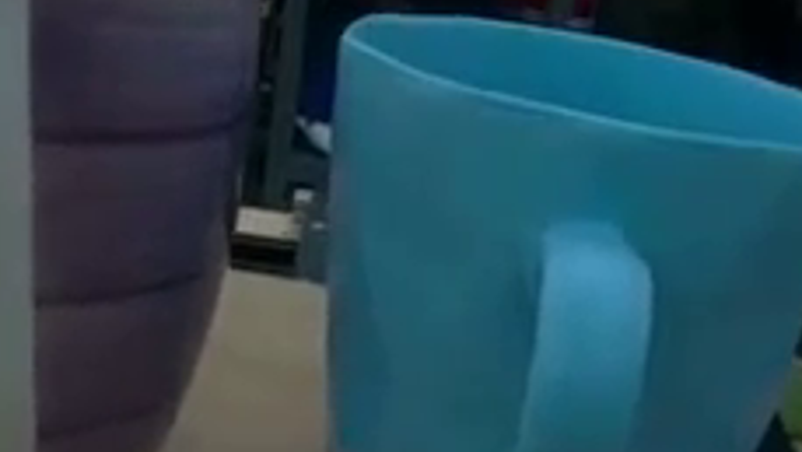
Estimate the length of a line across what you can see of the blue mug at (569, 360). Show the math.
True span ≈ 7.6 cm
Endpoints: (327, 297), (771, 413)
Apparent span = sqrt((771 - 327)^2 + (413 - 297)^2) = 459 px
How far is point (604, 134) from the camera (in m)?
0.150
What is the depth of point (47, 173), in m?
0.165
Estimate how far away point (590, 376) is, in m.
0.136
